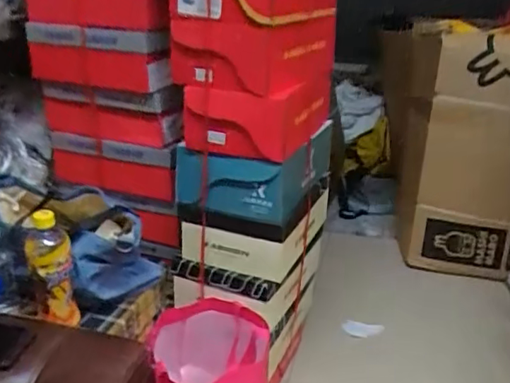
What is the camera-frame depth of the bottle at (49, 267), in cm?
87.3
